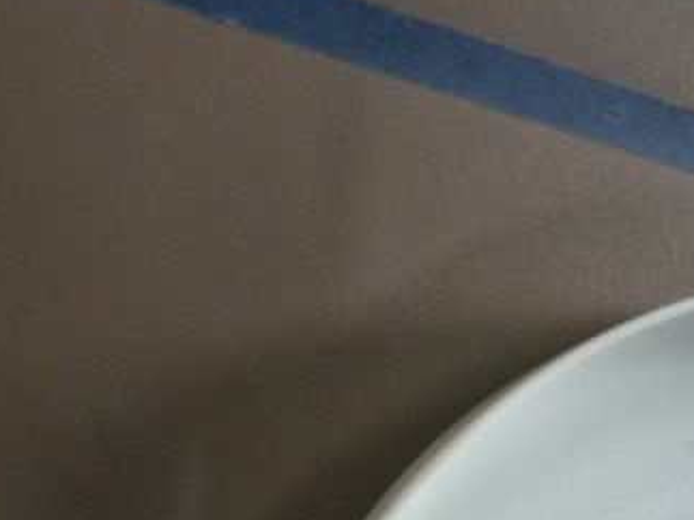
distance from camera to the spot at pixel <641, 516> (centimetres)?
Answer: Maybe 16.6 cm.
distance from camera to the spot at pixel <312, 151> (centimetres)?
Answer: Maybe 15.4 cm.
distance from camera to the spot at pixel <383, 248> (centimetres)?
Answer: Maybe 15.9 cm.
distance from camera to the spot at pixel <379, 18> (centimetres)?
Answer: Maybe 15.7 cm.
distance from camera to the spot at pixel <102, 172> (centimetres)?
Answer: Maybe 14.4 cm.
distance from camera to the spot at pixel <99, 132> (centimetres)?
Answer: Maybe 14.4 cm.
